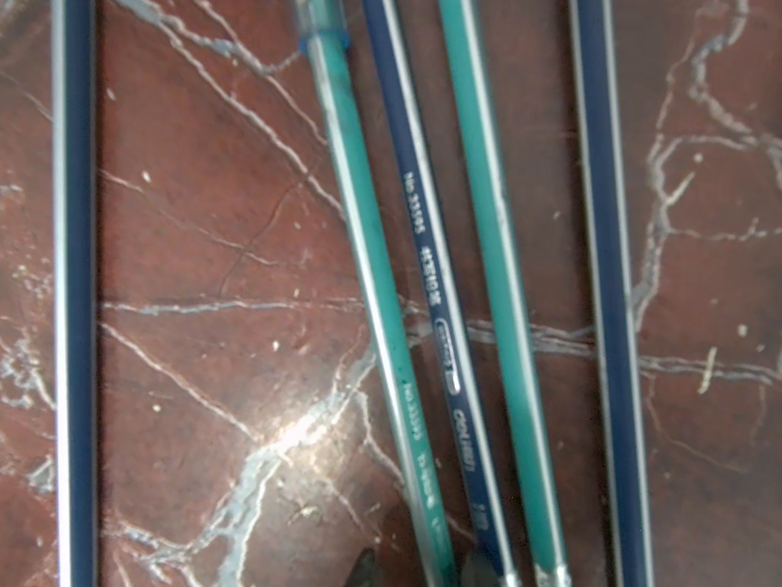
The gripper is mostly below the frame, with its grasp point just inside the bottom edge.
the protective cover at pixel 321,14 from fingertips, gripper axes = 2.0 centimeters to the left / 9.9 centimeters up / 3.9 centimeters forward.
the teal pencil at pixel 371,259 L-R distance from jaws = 1.0 centimeters to the left.
TCP vertical move in camera frame for the teal pencil at pixel 371,259 = Up.
tip-to-navy pencil at pixel 433,259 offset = 0.2 centimeters to the right / 5.8 centimeters up / 2.3 centimeters forward.
TCP to the teal pencil at pixel 371,259 along tool axis = 2.5 centimeters.
